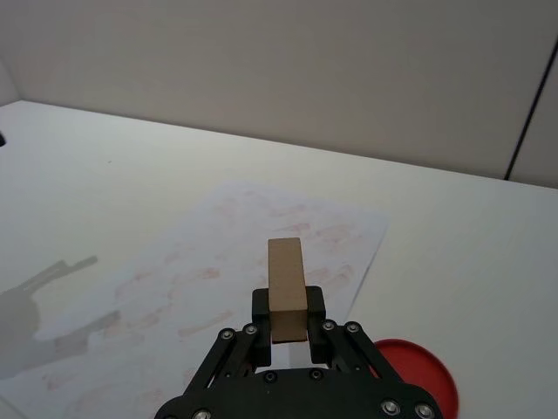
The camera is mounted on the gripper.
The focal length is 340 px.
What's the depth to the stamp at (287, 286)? The camera is 17 cm from the stamp at (287, 286).
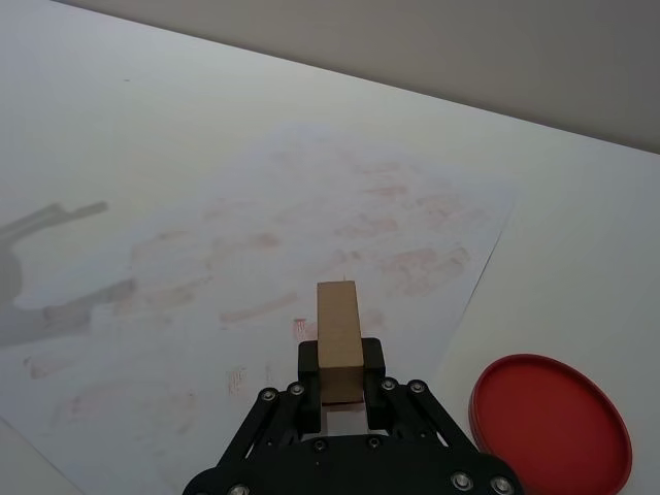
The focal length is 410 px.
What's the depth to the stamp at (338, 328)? The camera is 18 cm from the stamp at (338, 328).
